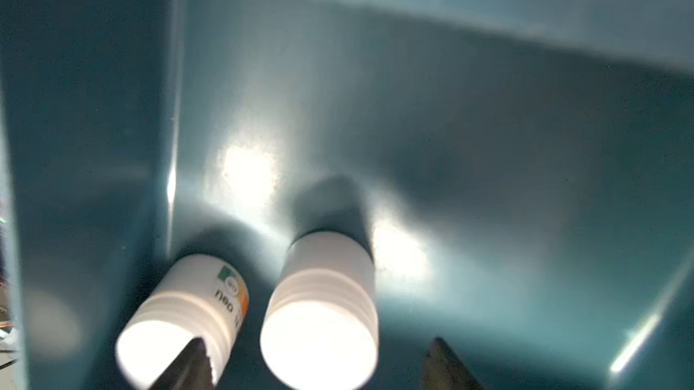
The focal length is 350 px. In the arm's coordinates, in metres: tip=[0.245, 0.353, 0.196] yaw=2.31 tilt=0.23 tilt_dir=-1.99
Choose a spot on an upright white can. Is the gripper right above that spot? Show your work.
Upright white can: pixel (319, 317)
Where the gripper would land: (315, 339)
Gap right in the picture ≈ 0.001 m
Gap up in the picture ≈ 0.007 m
Picture right, in the arm's axes = (cos(yaw), sin(yaw)) = (cos(2.31), sin(2.31)) = (-0.674, 0.739)
Picture up, in the arm's axes = (-sin(yaw), cos(yaw)) = (-0.739, -0.674)
Move = gap right × picture right + gap up × picture up = 0.001 × (-0.674, 0.739) + 0.007 × (-0.739, -0.674) = (-0.006, -0.004) m
Goal = tip + move = (0.245, 0.353) + (-0.006, -0.004) = (0.239, 0.349) m
Distance to move = √((-0.006)² + (-0.004)²) = 0.007 m
Lined up (within 0.02 m)? 0.007 < 0.02, so yes
